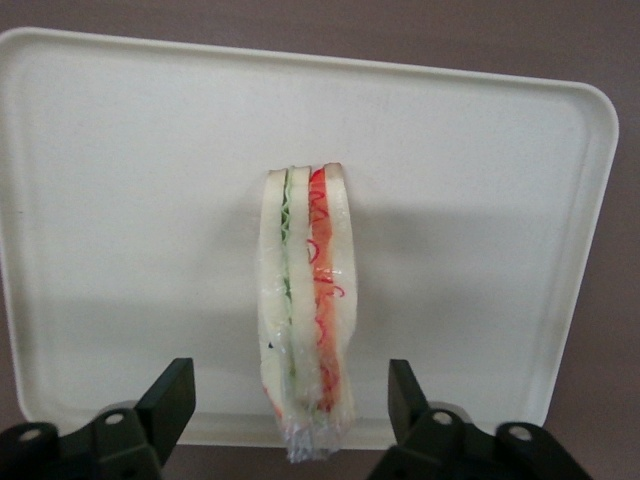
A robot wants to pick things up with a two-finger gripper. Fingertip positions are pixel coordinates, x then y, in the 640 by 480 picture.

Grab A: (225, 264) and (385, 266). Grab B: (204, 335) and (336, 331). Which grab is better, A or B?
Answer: A

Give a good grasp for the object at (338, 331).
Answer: [[240, 302], [372, 298]]

